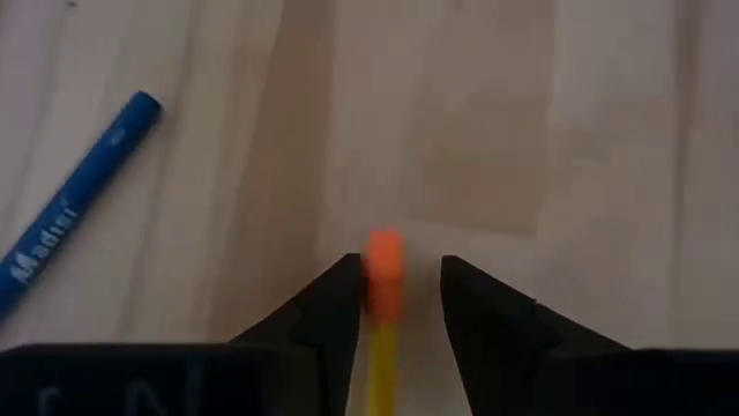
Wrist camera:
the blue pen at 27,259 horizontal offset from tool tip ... 0.10 m left
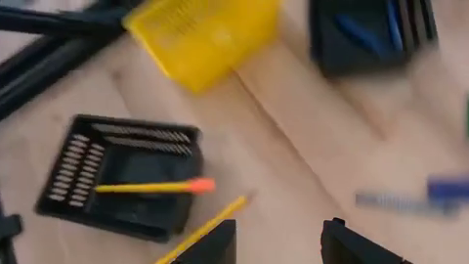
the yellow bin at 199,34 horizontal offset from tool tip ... 0.08 m left
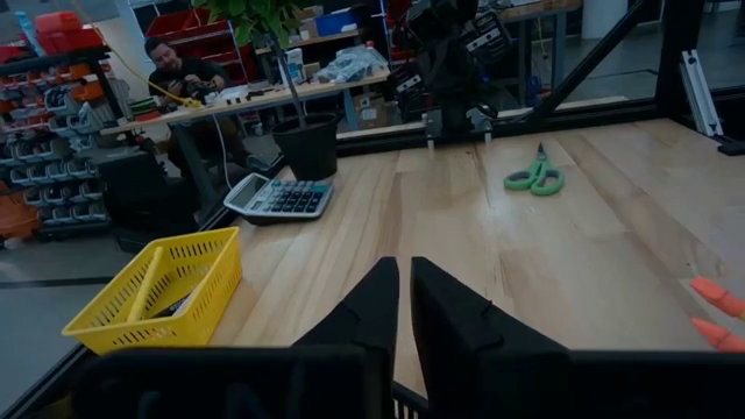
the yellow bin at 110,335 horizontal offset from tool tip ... 0.23 m left
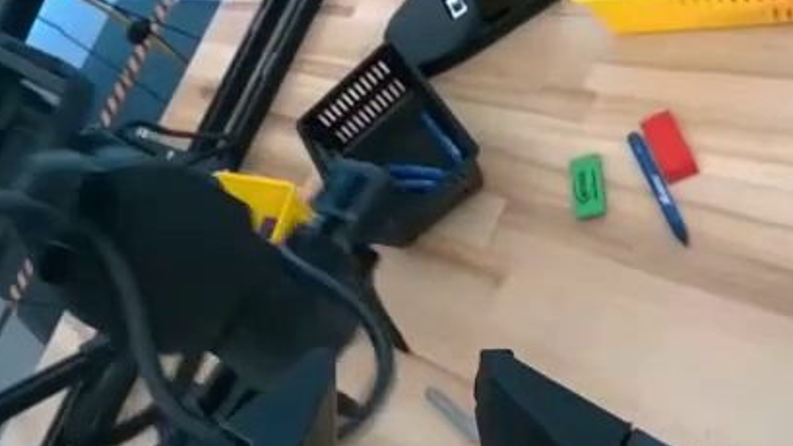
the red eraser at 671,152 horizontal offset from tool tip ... 0.20 m right
